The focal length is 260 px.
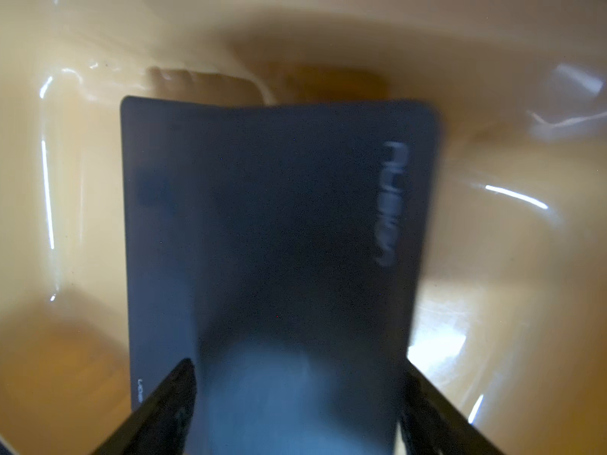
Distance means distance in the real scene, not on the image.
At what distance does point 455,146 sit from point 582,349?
9.5cm

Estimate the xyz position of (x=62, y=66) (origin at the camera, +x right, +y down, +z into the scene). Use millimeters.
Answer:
(-158, -99, 155)

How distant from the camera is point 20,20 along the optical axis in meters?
0.136

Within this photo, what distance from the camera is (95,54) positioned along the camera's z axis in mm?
148

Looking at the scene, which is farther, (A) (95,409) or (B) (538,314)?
(A) (95,409)

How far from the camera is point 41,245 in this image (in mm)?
190

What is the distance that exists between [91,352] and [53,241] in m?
0.094

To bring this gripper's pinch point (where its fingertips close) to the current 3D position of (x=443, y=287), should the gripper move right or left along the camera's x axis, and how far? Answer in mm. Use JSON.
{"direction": "right", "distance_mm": 67}

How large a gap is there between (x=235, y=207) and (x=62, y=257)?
0.685 ft

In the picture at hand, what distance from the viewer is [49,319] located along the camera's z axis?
0.671ft

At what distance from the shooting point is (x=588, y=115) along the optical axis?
0.098m

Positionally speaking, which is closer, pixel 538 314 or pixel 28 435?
pixel 538 314

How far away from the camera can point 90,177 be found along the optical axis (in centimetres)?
17.4

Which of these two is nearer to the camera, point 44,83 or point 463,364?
point 463,364

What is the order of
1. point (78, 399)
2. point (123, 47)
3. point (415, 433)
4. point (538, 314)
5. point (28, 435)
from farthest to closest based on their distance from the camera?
point (78, 399) > point (28, 435) > point (123, 47) > point (538, 314) > point (415, 433)

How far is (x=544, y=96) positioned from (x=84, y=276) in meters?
0.302

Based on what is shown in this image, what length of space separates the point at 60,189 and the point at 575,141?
11.85 inches

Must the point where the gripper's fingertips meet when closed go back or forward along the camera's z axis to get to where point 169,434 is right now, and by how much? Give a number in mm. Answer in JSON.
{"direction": "back", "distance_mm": 19}

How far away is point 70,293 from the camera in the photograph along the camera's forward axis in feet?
0.683

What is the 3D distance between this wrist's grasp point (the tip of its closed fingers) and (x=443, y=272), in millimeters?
78

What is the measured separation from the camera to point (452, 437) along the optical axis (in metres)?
0.068

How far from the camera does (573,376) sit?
117mm

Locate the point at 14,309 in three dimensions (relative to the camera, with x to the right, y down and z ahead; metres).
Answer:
(-0.228, 0.060, 0.185)

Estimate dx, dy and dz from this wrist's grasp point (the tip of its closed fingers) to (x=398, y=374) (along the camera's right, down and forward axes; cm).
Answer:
(3.2, -0.6, -0.9)

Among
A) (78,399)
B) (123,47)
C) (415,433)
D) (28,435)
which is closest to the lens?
(415,433)

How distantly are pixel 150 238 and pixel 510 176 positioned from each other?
16.0cm

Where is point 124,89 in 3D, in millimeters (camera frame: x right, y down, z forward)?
(-112, -80, 150)
